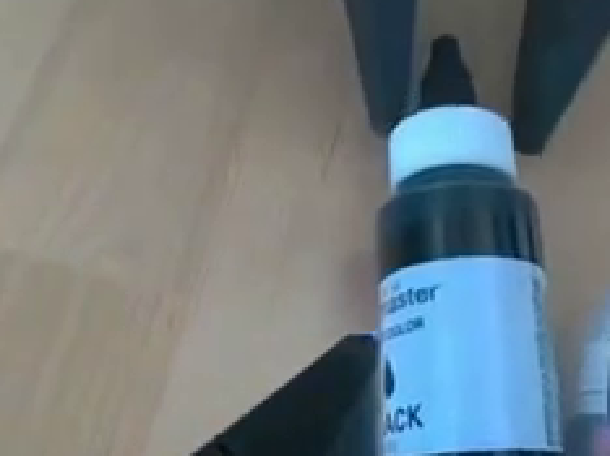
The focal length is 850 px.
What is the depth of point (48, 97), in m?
0.18
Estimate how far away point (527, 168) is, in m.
0.21
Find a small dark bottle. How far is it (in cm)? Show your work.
Location: (473, 418)
Opposite edges: (382, 317), (544, 309)
Span in the image = sqrt((544 - 382)^2 + (317 - 309)^2) = 162 px
Actual span: about 3.1 cm
Depth = focal length * actual span / span in the image = 850 * 3.1 / 162 = 16.3 cm
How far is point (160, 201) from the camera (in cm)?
18.3
